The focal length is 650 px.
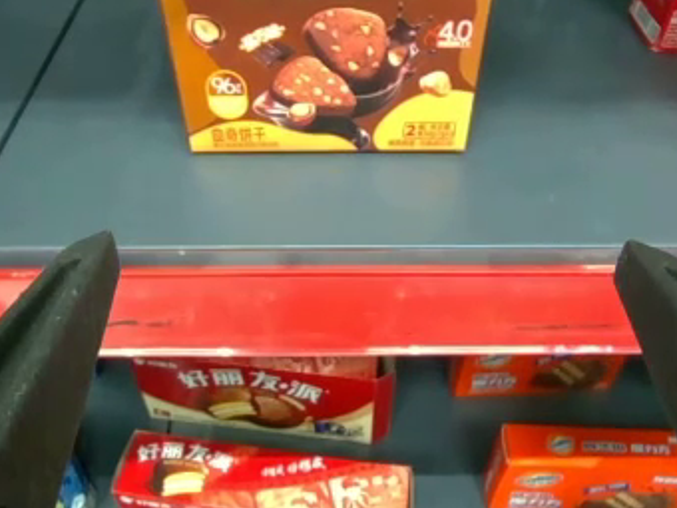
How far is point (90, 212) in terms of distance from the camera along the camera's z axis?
29.8cm

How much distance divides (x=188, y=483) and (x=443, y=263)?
1.171 feet

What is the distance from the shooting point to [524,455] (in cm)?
56.7

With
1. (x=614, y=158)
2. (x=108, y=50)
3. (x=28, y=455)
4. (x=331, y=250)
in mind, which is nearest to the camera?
(x=28, y=455)

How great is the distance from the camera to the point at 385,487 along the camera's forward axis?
52.9cm

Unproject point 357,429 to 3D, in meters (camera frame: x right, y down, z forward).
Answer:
(0.019, 0.177, 0.654)

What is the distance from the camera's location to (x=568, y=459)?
1.848 feet

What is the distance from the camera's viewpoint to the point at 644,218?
0.295m

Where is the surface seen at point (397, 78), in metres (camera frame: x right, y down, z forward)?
(0.026, -0.079, 0.296)

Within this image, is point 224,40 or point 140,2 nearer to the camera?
point 224,40

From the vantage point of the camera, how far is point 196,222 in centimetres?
29.2

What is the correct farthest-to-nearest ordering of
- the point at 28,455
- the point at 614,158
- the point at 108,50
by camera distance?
the point at 108,50
the point at 614,158
the point at 28,455

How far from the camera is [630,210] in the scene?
0.298 m

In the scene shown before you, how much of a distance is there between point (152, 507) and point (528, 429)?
1.095ft

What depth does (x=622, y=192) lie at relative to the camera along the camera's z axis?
307 mm

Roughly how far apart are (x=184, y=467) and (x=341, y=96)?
1.218 feet

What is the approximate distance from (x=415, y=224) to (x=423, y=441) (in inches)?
17.32

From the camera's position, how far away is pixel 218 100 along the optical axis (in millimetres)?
304

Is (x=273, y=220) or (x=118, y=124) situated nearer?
(x=273, y=220)

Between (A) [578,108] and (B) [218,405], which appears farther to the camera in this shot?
(B) [218,405]

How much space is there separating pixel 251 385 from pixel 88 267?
0.541 m

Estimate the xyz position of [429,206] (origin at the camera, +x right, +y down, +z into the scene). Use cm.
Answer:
(4.1, -2.2, 29.9)

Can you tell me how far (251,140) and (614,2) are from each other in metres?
0.286
